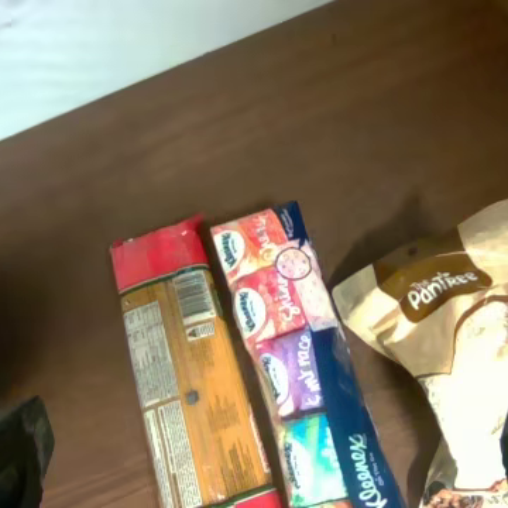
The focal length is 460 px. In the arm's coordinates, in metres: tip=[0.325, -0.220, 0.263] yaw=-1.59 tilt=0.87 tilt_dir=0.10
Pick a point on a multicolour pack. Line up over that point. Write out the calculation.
Multicolour pack: at (340, 477)
Going straight down, the gripper lands at: (329, 450)
Gap right in the picture: about 0.006 m
Gap up in the picture: about -0.015 m
Picture right, in the arm's axes = (cos(yaw), sin(yaw)) = (cos(-1.59), sin(-1.59)) = (-0.019, -1.000)
Picture up, in the arm's axes = (-sin(yaw), cos(yaw)) = (1.000, -0.019)
Move = gap right * picture right + gap up * picture up = 0.006 * (-0.019, -1.000) + (-0.015) * (1.000, -0.019) = (-0.015, -0.006) m
Goal = tip + move = (0.325, -0.220) + (-0.015, -0.006) = (0.310, -0.226) m
Distance to move = sqrt((-0.015)^2 + (-0.006)^2) = 0.016 m
Lined up already (within 0.02 m)? 0.016 < 0.02, so yes
